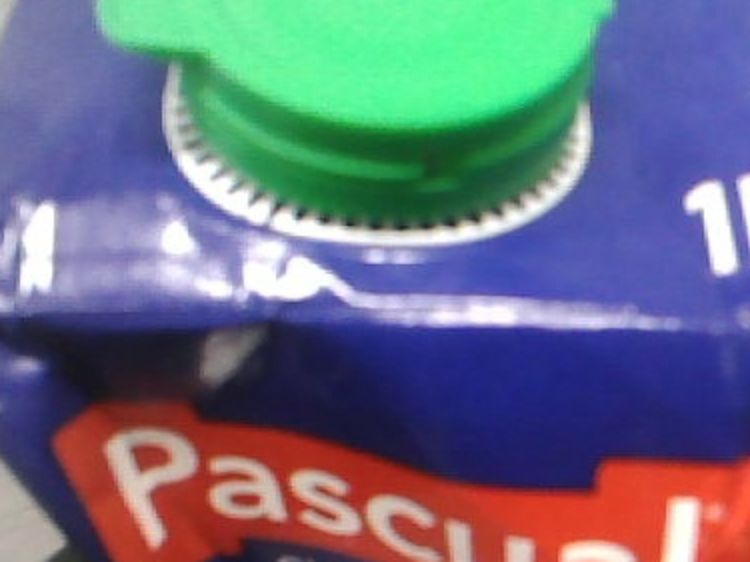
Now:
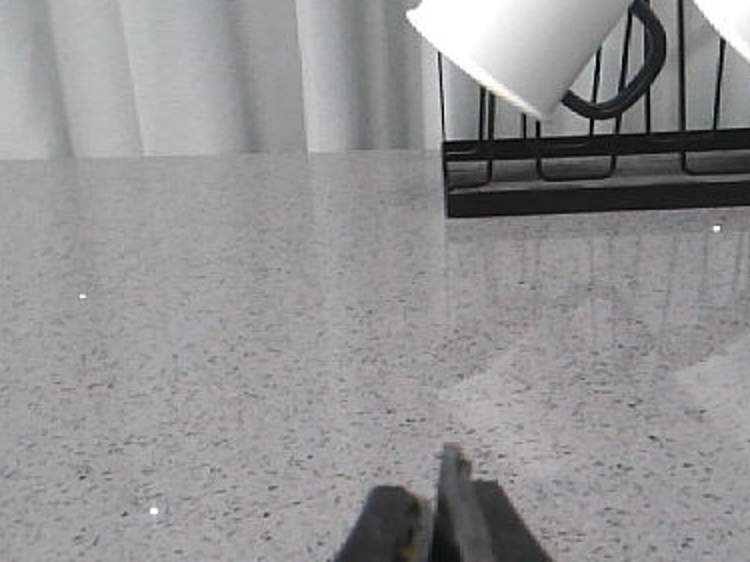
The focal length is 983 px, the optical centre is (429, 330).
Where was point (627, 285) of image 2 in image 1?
out of view
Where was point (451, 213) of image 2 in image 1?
hidden
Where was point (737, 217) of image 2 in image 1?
hidden
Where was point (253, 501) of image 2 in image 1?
out of view
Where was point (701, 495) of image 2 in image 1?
out of view
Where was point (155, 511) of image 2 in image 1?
out of view
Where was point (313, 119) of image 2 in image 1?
hidden
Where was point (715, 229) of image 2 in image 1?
hidden
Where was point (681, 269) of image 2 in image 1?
out of view
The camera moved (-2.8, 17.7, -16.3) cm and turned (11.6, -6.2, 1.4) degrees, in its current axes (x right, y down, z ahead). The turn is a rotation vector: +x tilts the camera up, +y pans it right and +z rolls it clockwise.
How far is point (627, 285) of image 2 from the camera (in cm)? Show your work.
Same point in image 1: out of view, so can't triangulate
Estimated depth ≈ 44.8 cm
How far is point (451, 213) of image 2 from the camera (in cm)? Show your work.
Same point in image 1: hidden, so can't triangulate
Estimated depth ≈ 54.6 cm
